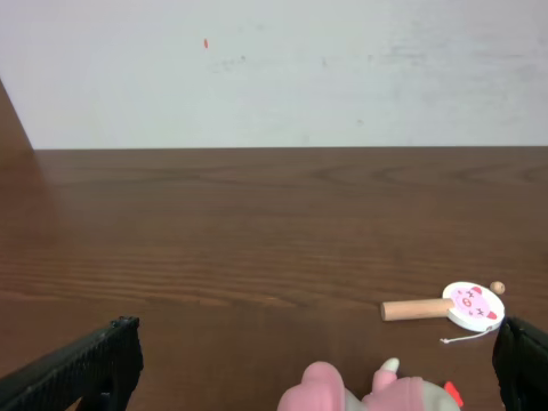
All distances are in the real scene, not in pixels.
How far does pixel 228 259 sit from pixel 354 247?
13.1 centimetres

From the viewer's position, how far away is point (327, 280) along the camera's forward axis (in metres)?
0.347

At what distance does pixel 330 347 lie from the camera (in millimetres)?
284

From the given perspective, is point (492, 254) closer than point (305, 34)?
Yes

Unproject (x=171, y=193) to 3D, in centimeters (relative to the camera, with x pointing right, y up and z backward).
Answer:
(-13.7, 1.6, -52.1)

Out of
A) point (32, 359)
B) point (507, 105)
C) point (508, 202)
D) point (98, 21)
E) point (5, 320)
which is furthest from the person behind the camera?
point (98, 21)

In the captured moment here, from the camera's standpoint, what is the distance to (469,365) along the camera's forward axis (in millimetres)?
255

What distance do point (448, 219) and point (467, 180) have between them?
4.07 inches

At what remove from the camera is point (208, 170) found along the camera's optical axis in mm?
570

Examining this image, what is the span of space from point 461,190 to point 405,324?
0.800 ft

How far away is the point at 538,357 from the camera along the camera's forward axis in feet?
0.228

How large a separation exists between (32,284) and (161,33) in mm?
378

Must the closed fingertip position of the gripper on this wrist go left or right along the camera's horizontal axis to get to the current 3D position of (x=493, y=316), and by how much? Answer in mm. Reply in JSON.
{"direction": "right", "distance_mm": 165}

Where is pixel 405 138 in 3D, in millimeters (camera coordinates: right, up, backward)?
(211, 107, -575)

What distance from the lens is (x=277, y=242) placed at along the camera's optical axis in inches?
15.86

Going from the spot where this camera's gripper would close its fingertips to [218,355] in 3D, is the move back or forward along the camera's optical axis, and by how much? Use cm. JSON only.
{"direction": "forward", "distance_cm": 19.6}

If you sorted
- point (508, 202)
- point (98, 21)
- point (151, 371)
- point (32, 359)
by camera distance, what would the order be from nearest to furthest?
1. point (151, 371)
2. point (32, 359)
3. point (508, 202)
4. point (98, 21)

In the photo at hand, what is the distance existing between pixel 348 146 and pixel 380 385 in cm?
43.7

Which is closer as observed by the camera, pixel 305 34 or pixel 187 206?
pixel 187 206

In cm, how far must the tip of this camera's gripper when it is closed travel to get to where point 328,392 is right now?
13.3

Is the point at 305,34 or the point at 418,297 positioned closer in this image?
the point at 418,297

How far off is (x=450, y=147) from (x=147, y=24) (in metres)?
0.492

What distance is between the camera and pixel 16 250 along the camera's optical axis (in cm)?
43.9

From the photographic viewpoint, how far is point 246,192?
1.648ft

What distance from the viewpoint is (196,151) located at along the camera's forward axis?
63.2cm

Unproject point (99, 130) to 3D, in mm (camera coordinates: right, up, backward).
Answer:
(-293, 127, -660)

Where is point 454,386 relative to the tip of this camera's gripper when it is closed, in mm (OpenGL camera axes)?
(117, -92, -150)
